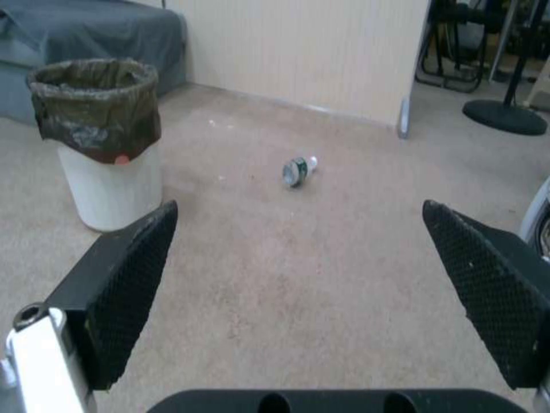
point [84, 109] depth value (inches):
21
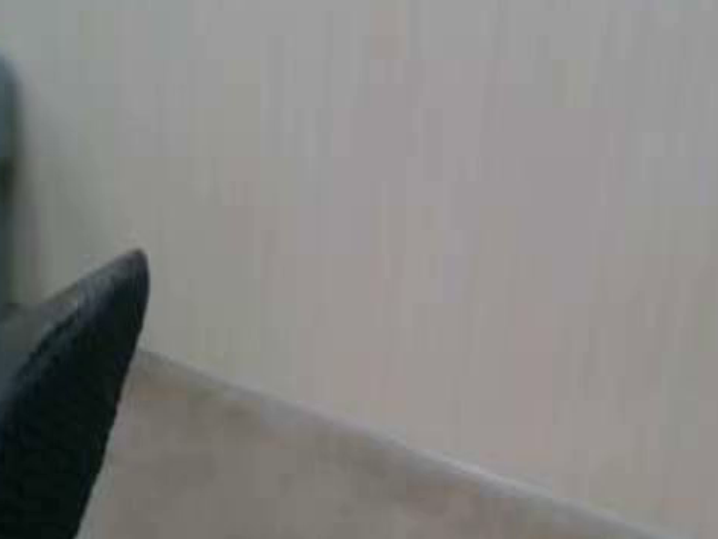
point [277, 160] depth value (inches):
35
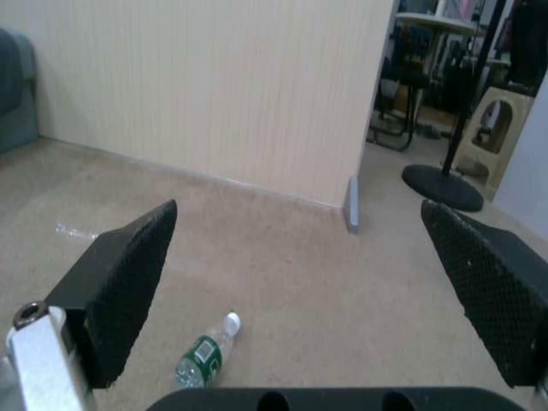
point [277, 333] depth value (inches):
23
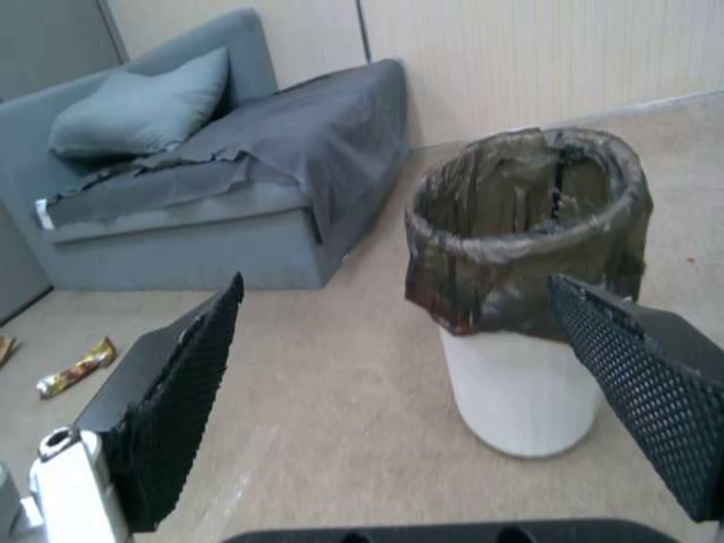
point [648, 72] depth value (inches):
46
